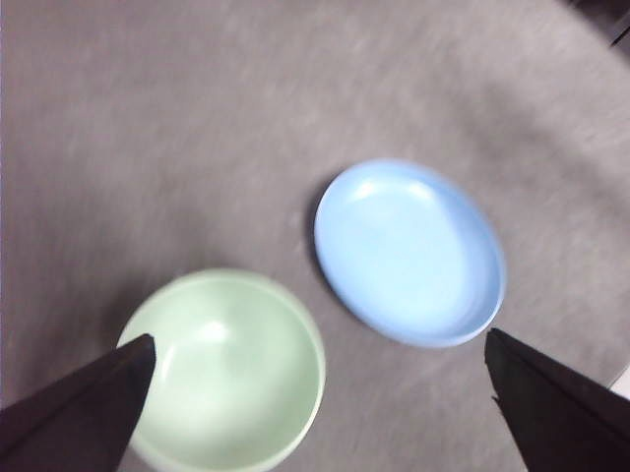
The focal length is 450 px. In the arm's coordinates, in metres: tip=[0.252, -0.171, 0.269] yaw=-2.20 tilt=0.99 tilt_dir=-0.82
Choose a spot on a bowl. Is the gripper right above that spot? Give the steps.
Bowl: pixel (224, 368)
Going straight down, the gripper lands at: (235, 461)
Gap right in the image ≈ -0.014 m
Gap up in the image ≈ 0.067 m
Image right, in the arm's axes = (cos(yaw), sin(yaw)) = (cos(-2.20), sin(-2.20)) = (-0.589, -0.808)
Image up, in the arm's axes = (-sin(yaw), cos(yaw)) = (0.808, -0.589)
Move = gap right × image right + gap up × image up = -0.014 × (-0.589, -0.808) + 0.067 × (0.808, -0.589) = (0.062, -0.028) m
Target = tip + move = (0.252, -0.171) + (0.062, -0.028) = (0.314, -0.199) m
Length of the move = √(0.062² + (-0.028)²) = 0.068 m
Lined up (within 0.02 m)? 0.068 ≥ 0.02, so no
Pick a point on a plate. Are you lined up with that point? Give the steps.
Plate: pixel (409, 251)
Going straight down, the gripper lands at: (235, 461)
Gap right in the image ≈ 0.154 m
Gap up in the image ≈ 0.198 m
Image right, in the arm's axes = (cos(yaw), sin(yaw)) = (cos(-2.20), sin(-2.20)) = (-0.589, -0.808)
Image up, in the arm's axes = (-sin(yaw), cos(yaw)) = (0.808, -0.589)
Move = gap right × image right + gap up × image up = 0.154 × (-0.589, -0.808) + 0.198 × (0.808, -0.589) = (0.069, -0.241) m
Target = tip + move = (0.252, -0.171) + (0.069, -0.241) = (0.321, -0.412) m
Length of the move = √(0.069² + (-0.241)²) = 0.251 m
Lined up (within 0.02 m)? 0.251 ≥ 0.02, so no
